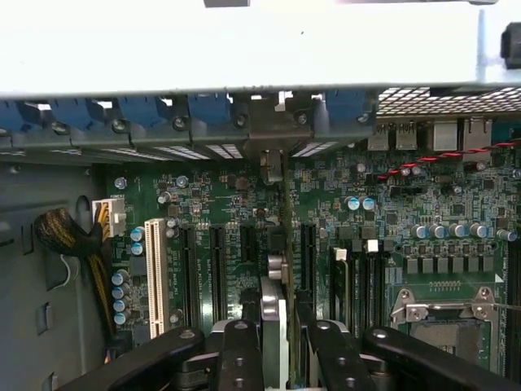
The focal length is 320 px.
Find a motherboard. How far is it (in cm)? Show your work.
Pixel: (402, 250)
Edge pixels: (112, 239), (508, 260)
Apparent span = √((508 − 112)² + (260 − 239)²) = 397 px
True span ≈ 27.3 cm
Distance = focal length × true span / apparent span = 320 × 27.3 / 397 = 22.0 cm
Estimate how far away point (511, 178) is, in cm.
21.6
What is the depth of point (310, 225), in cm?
20.9
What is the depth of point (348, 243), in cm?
21.6
